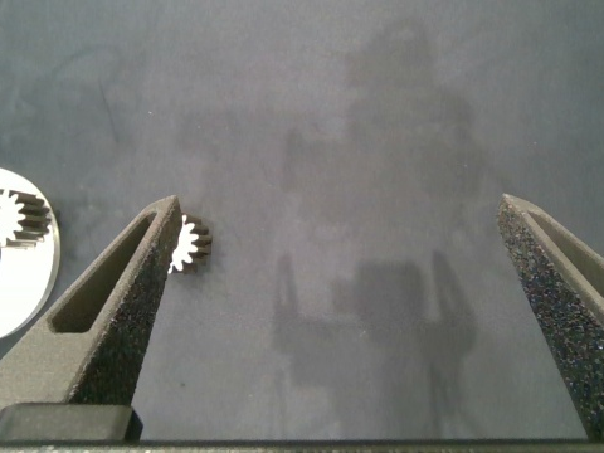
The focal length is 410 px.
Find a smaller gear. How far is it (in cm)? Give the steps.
Pixel: (11, 224)
Endpoints: (10, 190), (10, 247)
Size in pixels = 247 - 190 = 57 px
Actual size: about 4.0 cm
Distance from the camera = focal length * actual size / size in pixels = 410 * 4.0 / 57 = 28.8 cm
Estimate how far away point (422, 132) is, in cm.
27.6
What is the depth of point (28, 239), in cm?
28.9
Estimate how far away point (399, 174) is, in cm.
27.6
